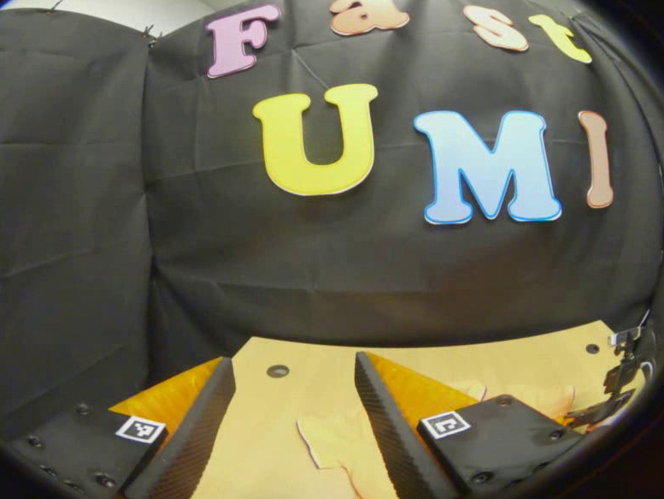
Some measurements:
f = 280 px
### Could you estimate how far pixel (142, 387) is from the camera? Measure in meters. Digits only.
0.706

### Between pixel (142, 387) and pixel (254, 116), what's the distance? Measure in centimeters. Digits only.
116.7

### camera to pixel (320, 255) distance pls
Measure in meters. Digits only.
0.741

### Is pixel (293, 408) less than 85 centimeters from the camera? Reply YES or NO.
YES

